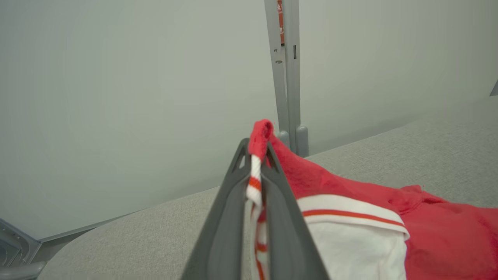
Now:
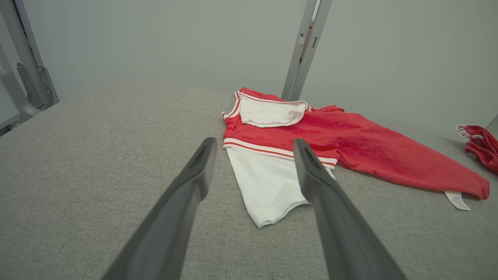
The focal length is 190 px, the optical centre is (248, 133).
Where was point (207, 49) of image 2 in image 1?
[168, 119]
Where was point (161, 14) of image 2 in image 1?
[89, 107]
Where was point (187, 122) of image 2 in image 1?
out of view
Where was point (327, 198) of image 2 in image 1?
on the gripper
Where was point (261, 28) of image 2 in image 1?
[221, 67]
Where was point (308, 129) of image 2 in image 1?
out of view
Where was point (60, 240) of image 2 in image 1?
out of view
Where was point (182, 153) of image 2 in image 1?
out of view
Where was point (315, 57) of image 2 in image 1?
[302, 69]
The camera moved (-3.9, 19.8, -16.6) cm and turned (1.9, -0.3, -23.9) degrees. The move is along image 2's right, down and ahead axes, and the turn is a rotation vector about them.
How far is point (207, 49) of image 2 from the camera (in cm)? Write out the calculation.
In image 1: (168, 119)
Lens distortion: small
Without the rotation = (168, 119) rotated by (-1.9, 0.3, 23.9) degrees = (181, 94)
Shift in y = 94 - 49 = 45 px
Pixels from centre = 94 - 133 = -39 px
Depth = (focal length · move down - pixels from centre · move ahead) / shift = (190 · 19.8 - (-39) · (-16.6)) / 45 = (3762 - 647.4) / 45 = 3114.6 / 45 = 69.2 cm
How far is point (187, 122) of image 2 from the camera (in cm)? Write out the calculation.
In image 1: out of view, so can't triangulate
Depth ≈ 31.3 cm
